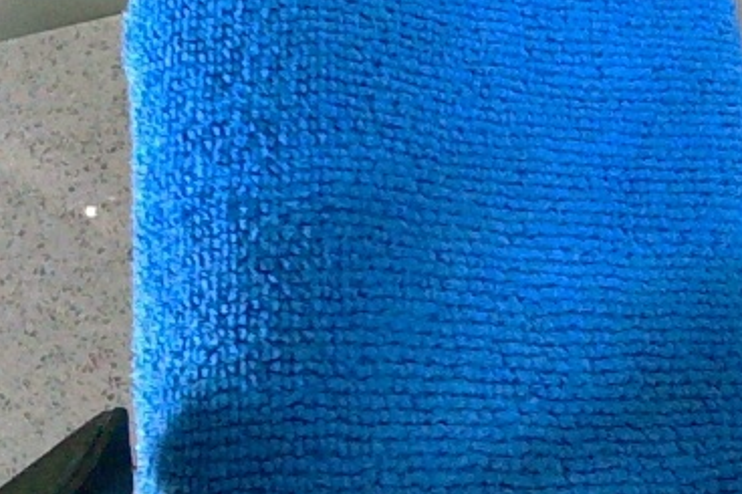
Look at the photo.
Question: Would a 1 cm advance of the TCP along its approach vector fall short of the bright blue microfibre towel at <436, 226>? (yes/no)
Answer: yes

